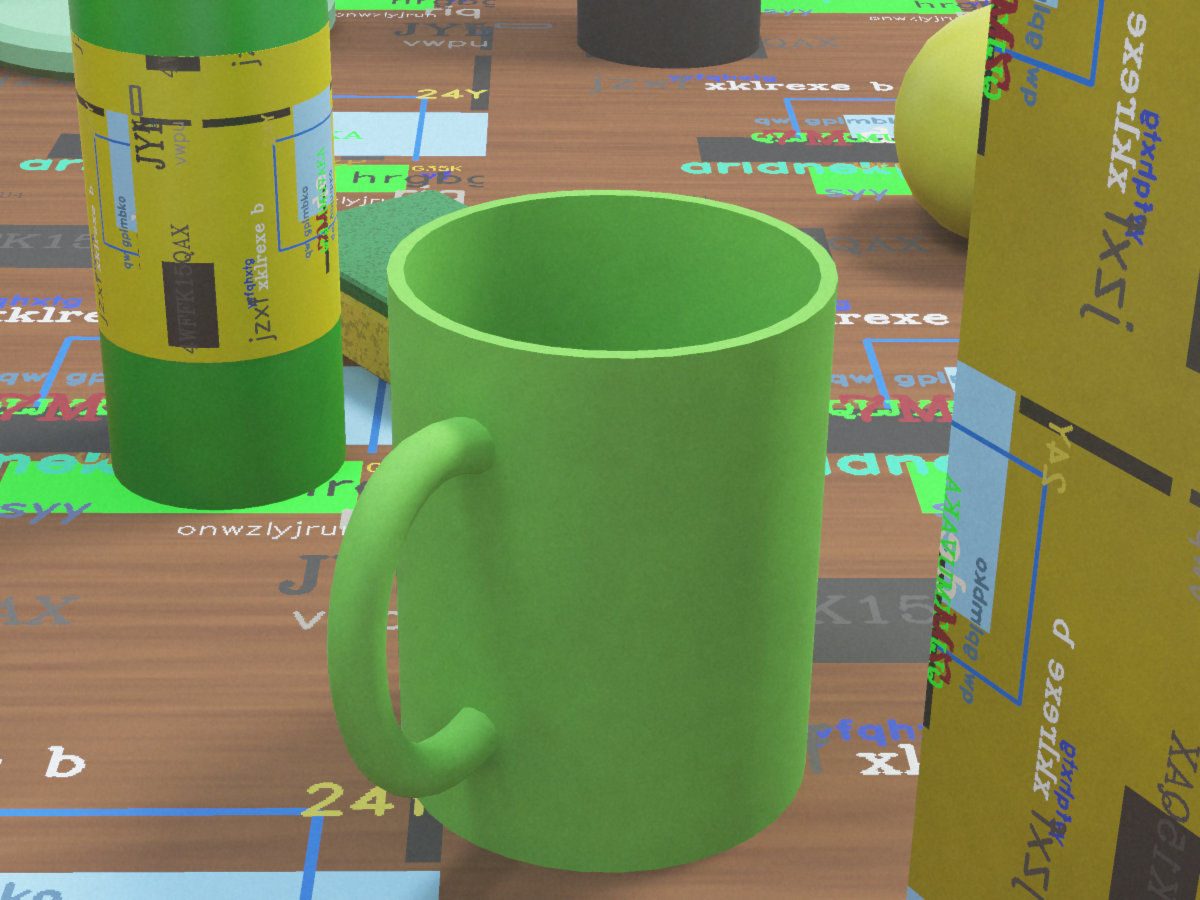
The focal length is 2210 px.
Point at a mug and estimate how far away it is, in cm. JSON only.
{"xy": [593, 527], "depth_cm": 38.6}
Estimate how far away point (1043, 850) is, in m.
0.357
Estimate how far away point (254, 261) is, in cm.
52.0
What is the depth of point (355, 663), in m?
0.371
